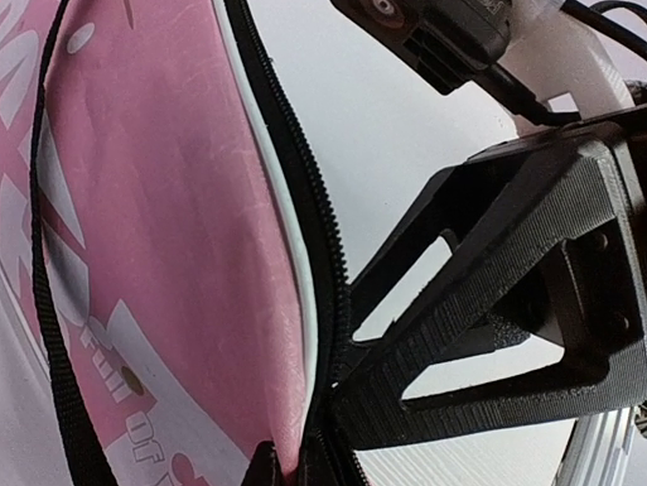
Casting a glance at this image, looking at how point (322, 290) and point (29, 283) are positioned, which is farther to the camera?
point (29, 283)

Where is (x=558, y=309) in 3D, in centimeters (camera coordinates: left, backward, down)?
(-5.8, -9.5, 1.6)

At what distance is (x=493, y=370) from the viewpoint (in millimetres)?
351

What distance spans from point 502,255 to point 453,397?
1.37 inches

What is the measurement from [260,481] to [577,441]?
43.8 cm

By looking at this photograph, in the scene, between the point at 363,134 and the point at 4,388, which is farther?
the point at 363,134

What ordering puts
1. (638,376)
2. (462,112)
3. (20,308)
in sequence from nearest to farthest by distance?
(638,376), (20,308), (462,112)

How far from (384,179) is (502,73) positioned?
0.29 metres

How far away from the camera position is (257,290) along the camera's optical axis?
0.288ft

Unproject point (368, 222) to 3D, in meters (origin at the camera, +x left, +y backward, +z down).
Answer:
(-0.039, -0.364, -0.017)

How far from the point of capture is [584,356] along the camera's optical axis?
91mm

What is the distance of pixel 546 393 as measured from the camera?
0.09 metres

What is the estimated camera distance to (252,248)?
8.9 centimetres

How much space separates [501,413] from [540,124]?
0.268ft

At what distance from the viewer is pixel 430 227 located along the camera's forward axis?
0.13 m

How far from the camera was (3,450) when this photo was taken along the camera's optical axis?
0.17 meters

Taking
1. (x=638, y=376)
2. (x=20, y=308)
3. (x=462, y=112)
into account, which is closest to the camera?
(x=638, y=376)

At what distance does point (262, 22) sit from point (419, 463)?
455 millimetres

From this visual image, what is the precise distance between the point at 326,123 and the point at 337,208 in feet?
0.32

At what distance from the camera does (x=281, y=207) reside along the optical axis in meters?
0.09

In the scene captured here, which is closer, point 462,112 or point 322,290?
point 322,290

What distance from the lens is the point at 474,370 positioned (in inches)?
13.45

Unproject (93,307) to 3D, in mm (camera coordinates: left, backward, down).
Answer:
(94, -158, 27)
